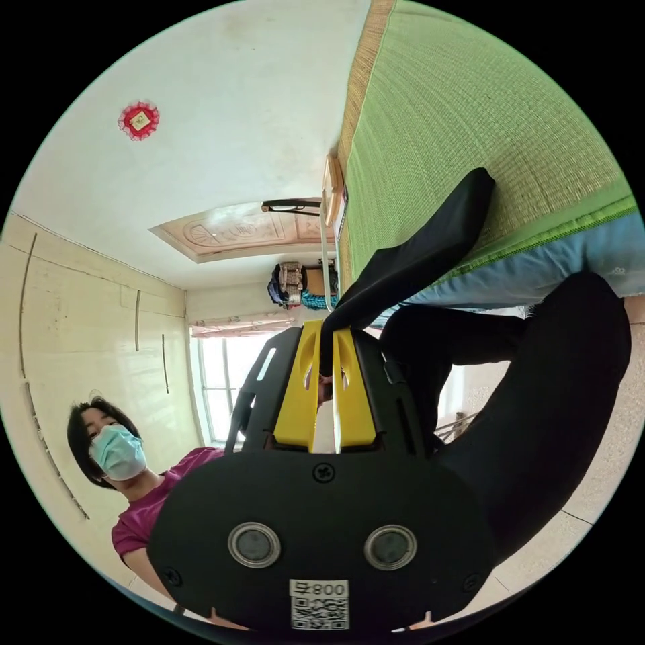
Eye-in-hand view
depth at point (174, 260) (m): 3.03
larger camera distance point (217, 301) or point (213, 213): point (217, 301)
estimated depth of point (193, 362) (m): 4.96
